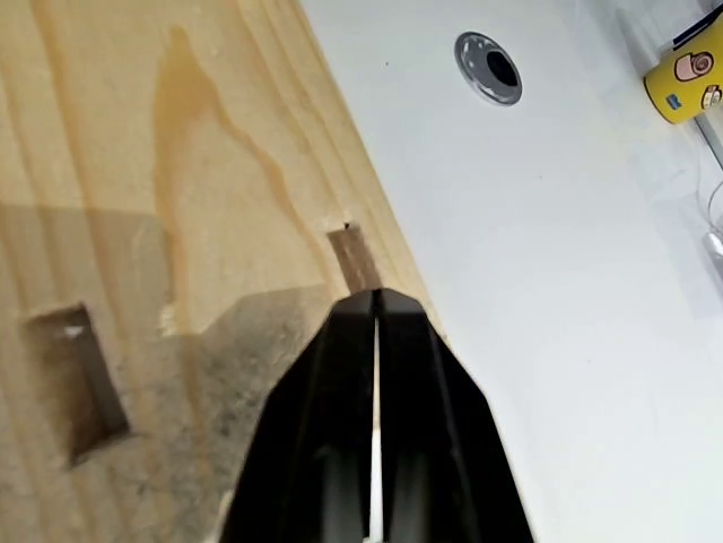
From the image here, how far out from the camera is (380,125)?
164 mm

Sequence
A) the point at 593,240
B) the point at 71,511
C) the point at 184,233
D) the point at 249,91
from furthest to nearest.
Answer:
the point at 593,240
the point at 249,91
the point at 184,233
the point at 71,511

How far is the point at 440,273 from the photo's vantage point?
158mm

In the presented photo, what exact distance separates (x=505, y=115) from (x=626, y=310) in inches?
5.67

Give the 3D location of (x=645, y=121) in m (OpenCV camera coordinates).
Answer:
(0.253, -0.151, 0.312)

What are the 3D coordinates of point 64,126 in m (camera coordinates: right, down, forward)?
(-0.094, -0.050, 0.105)

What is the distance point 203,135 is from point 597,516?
238 millimetres

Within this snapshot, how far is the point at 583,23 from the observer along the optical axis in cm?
30.8

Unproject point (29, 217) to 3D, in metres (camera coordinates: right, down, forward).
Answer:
(-0.096, -0.019, 0.096)

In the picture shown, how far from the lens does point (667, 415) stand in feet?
0.69

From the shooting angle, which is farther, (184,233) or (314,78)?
(314,78)

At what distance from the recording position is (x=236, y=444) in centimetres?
10.4

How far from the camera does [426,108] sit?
0.18 m

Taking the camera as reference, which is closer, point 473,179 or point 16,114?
point 16,114

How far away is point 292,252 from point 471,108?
14.7cm

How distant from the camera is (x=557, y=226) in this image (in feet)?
0.68

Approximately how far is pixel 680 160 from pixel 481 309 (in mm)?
324

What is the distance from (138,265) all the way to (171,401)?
0.04 m

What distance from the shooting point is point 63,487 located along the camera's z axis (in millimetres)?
87

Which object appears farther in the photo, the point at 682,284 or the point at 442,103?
the point at 682,284

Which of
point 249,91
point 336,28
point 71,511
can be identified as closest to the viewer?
point 71,511

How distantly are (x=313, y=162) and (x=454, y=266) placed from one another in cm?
7.9

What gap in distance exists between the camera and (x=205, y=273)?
112 mm
